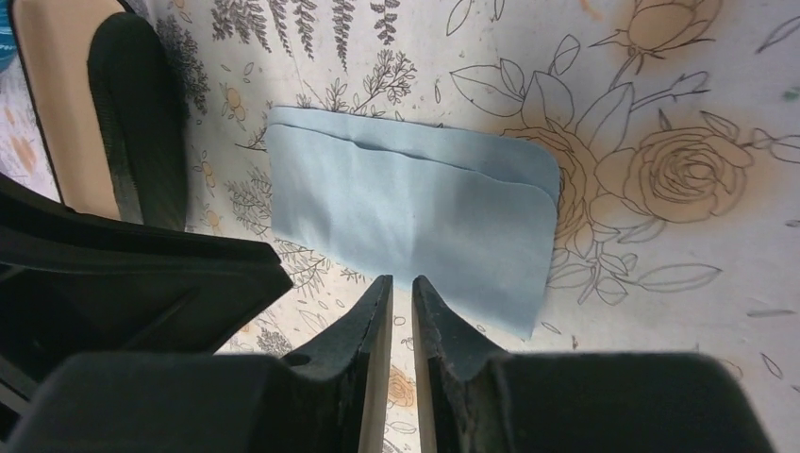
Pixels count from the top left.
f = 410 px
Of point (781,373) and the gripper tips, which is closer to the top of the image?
the gripper tips
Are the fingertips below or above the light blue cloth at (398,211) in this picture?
below
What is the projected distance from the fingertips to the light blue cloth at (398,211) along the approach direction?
around 0.033 meters
